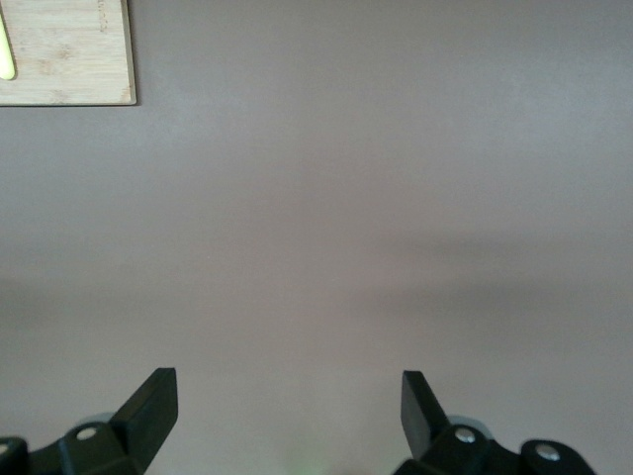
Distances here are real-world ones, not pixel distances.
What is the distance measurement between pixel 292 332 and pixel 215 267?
15.7 cm

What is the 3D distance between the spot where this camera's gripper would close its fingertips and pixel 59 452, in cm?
8.7

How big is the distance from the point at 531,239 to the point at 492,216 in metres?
0.073

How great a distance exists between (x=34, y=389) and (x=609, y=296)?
93.6cm

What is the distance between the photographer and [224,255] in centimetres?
57.6

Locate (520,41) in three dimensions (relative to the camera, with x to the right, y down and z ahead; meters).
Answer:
(0.272, -0.267, 0.511)

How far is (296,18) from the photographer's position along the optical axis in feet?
1.656

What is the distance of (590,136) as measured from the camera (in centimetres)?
53.8

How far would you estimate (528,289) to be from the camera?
58.7cm

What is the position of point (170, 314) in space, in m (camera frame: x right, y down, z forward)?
(-0.232, 0.117, 0.596)

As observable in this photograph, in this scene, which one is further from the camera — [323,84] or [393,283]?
[393,283]

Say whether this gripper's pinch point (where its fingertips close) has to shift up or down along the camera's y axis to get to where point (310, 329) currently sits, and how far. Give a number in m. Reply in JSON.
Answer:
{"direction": "down", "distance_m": 0.082}

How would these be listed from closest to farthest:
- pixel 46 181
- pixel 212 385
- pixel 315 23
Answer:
pixel 315 23
pixel 46 181
pixel 212 385

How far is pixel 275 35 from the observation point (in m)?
0.509

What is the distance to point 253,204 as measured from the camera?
0.559 m

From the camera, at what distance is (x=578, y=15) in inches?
19.84

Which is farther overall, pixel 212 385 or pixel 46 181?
pixel 212 385

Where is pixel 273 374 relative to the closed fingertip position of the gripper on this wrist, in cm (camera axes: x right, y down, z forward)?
(-6.3, 16.0, 45.5)

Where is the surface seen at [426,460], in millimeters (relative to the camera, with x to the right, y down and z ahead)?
(28, 58, 99)

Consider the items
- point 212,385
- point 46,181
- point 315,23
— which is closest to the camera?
point 315,23

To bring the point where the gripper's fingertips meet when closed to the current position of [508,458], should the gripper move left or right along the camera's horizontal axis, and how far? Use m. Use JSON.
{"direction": "right", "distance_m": 0.061}

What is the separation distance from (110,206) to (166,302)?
0.544 feet

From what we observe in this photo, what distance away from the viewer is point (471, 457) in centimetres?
9.6

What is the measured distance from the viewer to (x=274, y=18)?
0.505 meters

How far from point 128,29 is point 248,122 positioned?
7.68 inches

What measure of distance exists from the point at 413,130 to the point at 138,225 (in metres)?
0.423
